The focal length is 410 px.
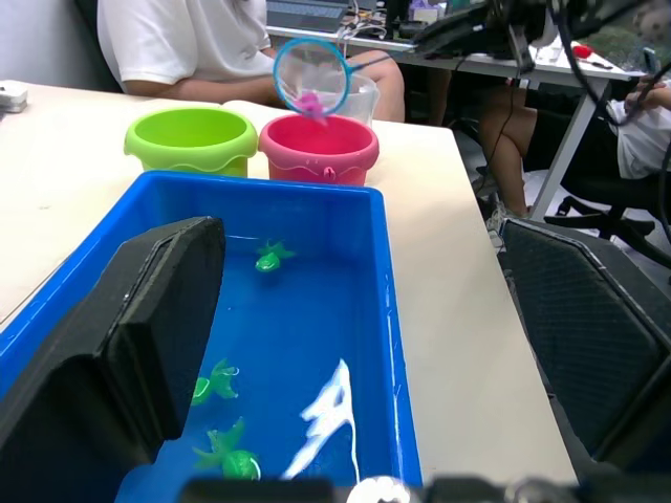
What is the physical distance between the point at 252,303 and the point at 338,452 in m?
0.13

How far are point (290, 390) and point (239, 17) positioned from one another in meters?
0.89

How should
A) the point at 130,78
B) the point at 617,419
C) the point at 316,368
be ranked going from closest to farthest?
the point at 617,419 < the point at 316,368 < the point at 130,78

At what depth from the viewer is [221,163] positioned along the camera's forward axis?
0.36 m

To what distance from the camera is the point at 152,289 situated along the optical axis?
0.06 m

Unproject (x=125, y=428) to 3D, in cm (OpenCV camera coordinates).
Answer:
(-3.1, 2.7, 6.2)

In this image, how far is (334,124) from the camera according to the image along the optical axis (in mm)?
437

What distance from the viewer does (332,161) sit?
13.86 inches

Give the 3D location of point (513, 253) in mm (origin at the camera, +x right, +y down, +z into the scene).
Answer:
(41, 1, 94)

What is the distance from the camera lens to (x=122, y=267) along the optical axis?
6.6 cm

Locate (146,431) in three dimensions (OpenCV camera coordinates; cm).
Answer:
(-2.9, 2.8, 6.4)

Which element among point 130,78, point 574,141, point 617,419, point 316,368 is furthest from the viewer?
point 574,141

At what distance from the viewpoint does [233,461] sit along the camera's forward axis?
21.0cm

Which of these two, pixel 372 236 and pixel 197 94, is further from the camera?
pixel 197 94

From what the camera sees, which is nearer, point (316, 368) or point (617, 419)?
point (617, 419)

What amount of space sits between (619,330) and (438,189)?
476 mm

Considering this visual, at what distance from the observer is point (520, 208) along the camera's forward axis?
4.720 ft

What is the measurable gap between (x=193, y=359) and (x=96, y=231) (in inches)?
9.00

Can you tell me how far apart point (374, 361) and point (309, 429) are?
0.183ft

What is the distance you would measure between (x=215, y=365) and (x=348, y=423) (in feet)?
0.30

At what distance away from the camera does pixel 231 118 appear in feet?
1.36

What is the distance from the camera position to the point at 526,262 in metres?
0.09

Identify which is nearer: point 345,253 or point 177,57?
point 345,253
